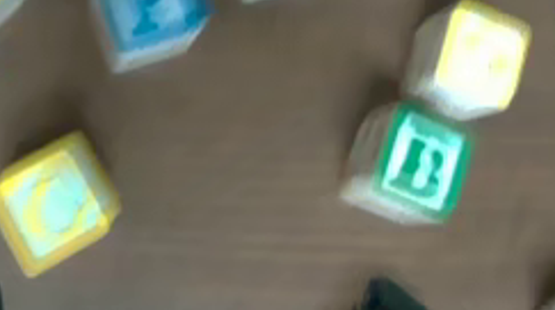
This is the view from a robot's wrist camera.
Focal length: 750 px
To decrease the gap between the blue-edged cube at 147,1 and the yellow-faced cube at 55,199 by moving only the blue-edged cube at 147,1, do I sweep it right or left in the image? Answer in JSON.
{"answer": "left"}

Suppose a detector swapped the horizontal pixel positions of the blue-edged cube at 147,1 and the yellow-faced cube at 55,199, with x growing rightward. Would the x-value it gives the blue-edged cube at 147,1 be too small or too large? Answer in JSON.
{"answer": "too small"}

